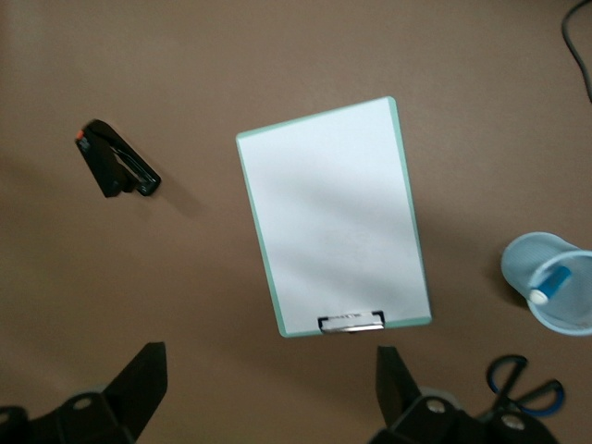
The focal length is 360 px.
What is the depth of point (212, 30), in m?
0.494
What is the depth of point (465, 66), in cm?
43.1
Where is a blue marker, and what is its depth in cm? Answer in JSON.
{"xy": [539, 296], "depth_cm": 35.0}
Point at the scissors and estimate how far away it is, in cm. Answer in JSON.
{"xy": [504, 402], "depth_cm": 48.4}
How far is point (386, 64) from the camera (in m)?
0.451
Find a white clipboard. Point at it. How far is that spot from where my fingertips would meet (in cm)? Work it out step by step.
Where the fingertips would meet: pixel (274, 354), depth ≈ 16.4 cm
White clipboard: pixel (327, 178), depth ≈ 49.0 cm
Forward = object depth − fingertip depth = 49.0 − 16.4 = 32.6 cm
Right of the fingertips ≈ 5.1 cm
Down from the fingertips ≈ -12.2 cm
Distance = √(forward² + right² + down²) = √(32.6² + 5.1² + (-12.2)²) = 35.2 cm
